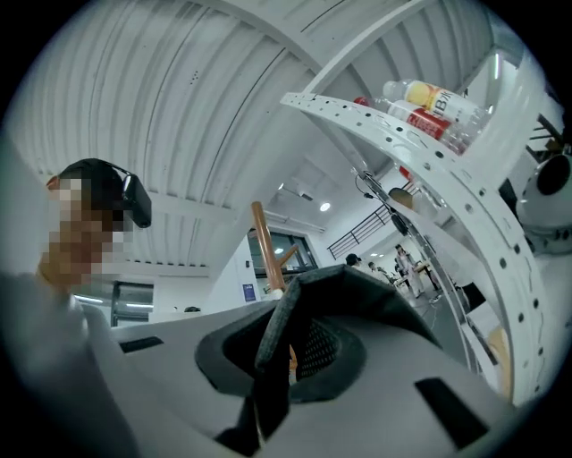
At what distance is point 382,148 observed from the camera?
0.137 metres

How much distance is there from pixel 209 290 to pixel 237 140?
2.851m

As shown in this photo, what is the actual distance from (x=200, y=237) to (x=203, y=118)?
172.3cm

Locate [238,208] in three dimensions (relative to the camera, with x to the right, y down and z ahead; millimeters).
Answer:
(-646, -279, 1761)

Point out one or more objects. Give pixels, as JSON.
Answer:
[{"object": "dark fabric handle", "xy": [275, 344]}, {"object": "rack pole", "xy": [265, 246]}]

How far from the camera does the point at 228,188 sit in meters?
1.537

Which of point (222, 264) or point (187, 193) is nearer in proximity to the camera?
point (187, 193)

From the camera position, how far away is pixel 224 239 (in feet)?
6.793

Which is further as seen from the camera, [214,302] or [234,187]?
[214,302]

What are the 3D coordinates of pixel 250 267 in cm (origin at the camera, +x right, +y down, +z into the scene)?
(-94.1, 102.9, 348.0)

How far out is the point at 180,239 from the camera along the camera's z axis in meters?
1.883

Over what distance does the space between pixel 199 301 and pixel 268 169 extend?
2790 millimetres

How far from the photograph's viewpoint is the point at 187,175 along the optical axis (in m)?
1.217

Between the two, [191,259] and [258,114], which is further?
[191,259]

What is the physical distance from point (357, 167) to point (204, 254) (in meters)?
2.756

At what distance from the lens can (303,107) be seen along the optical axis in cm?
27.3

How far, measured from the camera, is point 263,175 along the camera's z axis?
1.443 metres

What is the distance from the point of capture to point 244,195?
1.640 meters
